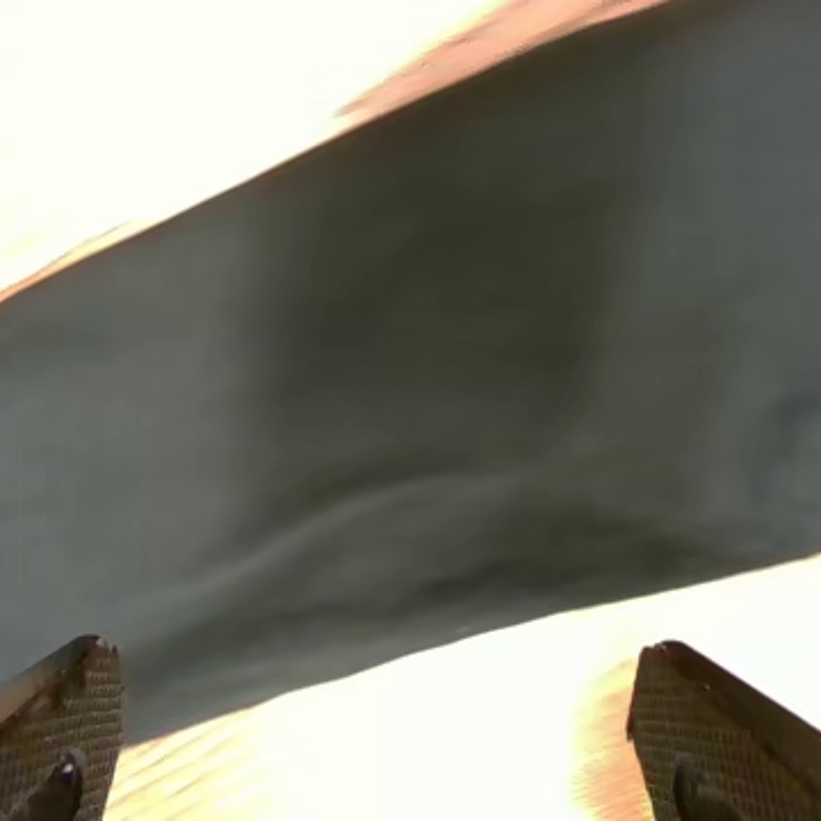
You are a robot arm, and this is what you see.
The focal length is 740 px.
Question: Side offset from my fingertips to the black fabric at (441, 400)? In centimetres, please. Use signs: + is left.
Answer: -1.8

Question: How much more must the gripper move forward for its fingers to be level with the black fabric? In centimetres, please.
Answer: 12.3

